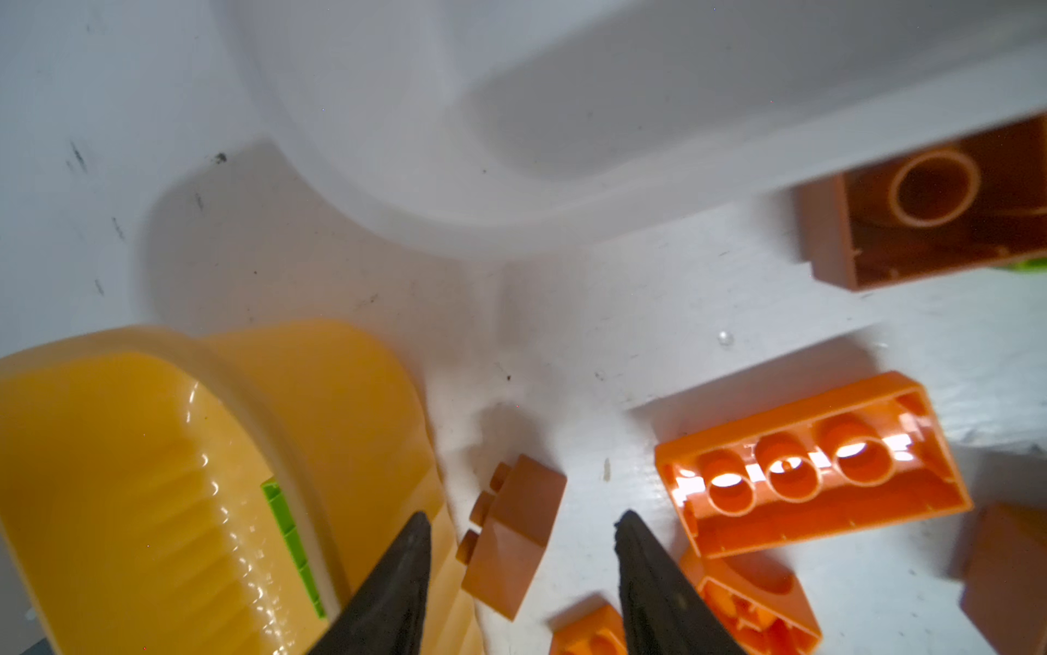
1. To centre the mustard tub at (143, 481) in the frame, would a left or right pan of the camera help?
left
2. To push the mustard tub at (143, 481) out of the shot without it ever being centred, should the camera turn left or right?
right
